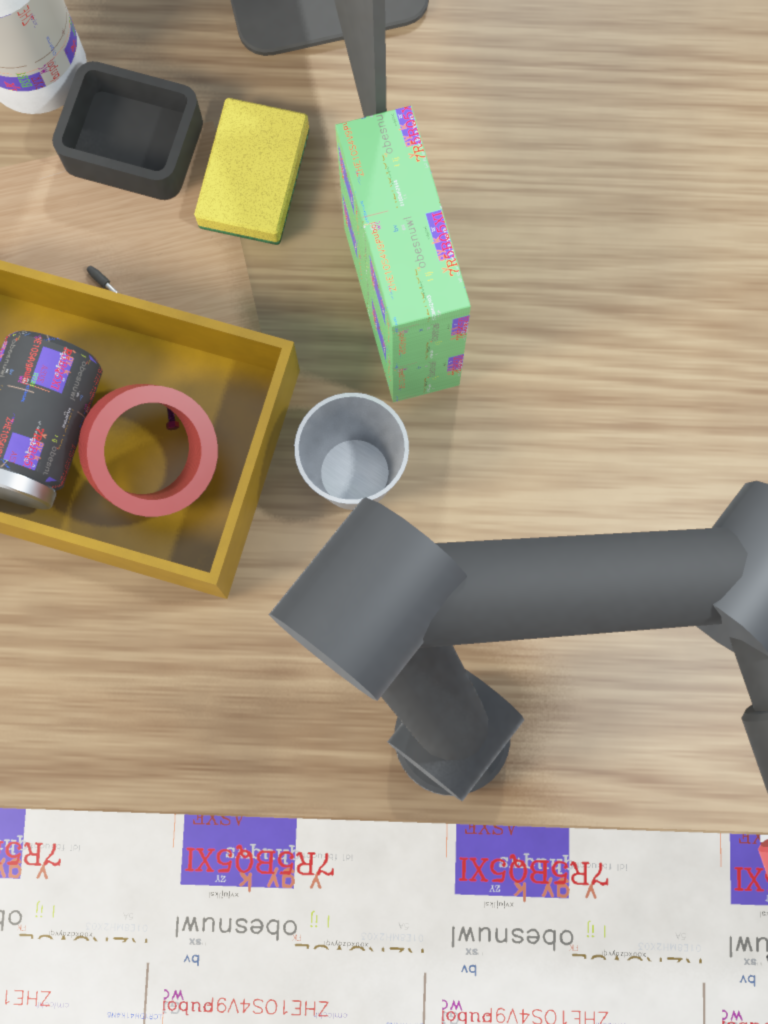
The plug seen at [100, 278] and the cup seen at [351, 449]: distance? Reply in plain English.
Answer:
Estimated: 0.26 metres.
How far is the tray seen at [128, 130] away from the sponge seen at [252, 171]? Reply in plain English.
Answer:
About 0.12 metres, straight-line.
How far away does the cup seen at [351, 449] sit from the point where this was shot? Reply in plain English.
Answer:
1.21 metres or so.
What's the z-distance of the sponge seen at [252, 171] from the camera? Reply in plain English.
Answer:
1.24 metres or so.
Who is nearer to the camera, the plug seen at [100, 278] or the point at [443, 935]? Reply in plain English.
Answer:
The nearer one is the plug seen at [100, 278].
